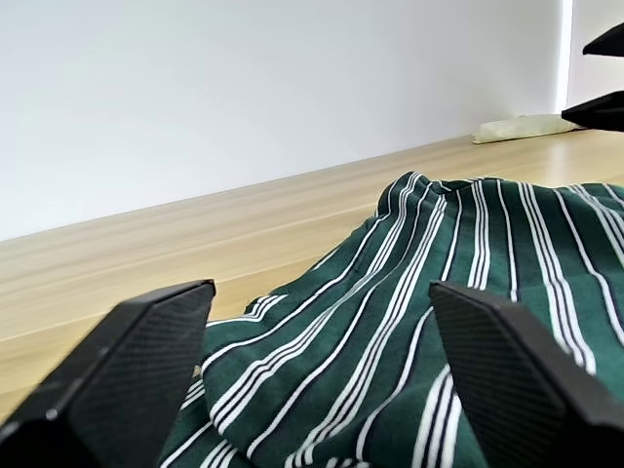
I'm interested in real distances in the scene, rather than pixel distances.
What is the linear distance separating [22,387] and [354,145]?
2.153 feet

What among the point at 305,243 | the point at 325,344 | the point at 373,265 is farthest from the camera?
the point at 305,243

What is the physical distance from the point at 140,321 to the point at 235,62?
0.63 metres

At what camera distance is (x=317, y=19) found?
565mm

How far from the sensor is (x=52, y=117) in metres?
0.52

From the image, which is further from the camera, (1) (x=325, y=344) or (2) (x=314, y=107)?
(2) (x=314, y=107)

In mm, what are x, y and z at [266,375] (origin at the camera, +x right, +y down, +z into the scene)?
(-28, 70, 170)

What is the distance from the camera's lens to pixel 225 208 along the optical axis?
0.53 metres

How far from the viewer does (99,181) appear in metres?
0.58

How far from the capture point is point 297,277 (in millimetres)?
265

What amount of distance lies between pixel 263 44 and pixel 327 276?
52.2cm

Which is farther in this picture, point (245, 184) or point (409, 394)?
point (245, 184)

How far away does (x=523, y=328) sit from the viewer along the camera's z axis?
0.06 meters

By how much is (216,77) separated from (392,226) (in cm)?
47.7

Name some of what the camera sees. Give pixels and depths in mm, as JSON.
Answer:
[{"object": "wall", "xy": [245, 87], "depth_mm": 578}]

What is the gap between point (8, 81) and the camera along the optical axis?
1.569 feet

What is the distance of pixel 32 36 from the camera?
0.46 meters

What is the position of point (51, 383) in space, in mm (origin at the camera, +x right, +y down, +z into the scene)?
(-44, 22, 48)
